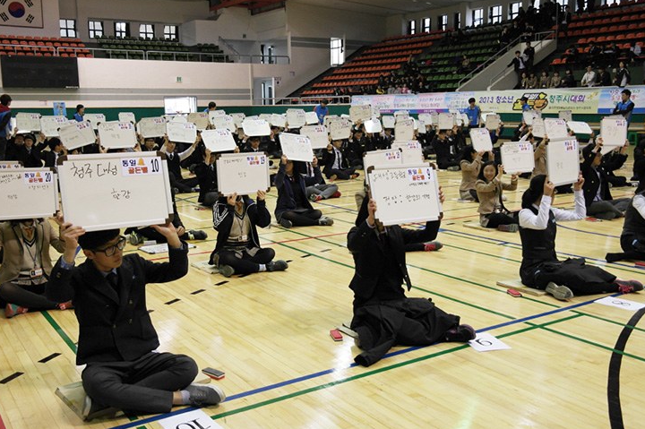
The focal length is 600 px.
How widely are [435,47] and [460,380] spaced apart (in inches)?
1310

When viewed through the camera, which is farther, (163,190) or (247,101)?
(247,101)

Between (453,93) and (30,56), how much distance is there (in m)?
19.4

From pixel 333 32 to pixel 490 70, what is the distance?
46.8 ft

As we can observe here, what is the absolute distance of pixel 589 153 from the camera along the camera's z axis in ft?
36.4

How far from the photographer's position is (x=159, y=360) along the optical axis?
13.7ft

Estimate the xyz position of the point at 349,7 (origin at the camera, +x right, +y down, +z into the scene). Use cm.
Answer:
(178, -1349, 3929)

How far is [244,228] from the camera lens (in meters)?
7.84

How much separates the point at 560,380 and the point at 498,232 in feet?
18.9

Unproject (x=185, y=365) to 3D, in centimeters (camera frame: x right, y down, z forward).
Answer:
(-94, 104, 417)

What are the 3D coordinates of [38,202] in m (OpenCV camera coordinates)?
(-2.83, -0.12, 6.03)

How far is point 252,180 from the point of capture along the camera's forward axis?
7.87 m

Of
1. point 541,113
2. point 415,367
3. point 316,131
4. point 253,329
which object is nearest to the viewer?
point 415,367

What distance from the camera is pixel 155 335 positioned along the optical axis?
13.9 ft

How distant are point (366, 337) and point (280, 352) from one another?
2.43 feet

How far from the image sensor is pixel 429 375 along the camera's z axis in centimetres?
461

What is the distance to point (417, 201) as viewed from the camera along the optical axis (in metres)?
5.17

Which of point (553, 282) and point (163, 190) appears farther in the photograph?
point (553, 282)

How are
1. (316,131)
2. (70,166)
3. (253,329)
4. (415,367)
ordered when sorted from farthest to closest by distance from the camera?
1. (316,131)
2. (253,329)
3. (415,367)
4. (70,166)

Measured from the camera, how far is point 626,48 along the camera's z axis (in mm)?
23682

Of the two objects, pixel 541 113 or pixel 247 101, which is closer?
pixel 541 113

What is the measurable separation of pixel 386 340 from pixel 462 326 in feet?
2.56

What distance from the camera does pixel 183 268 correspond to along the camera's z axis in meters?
4.09
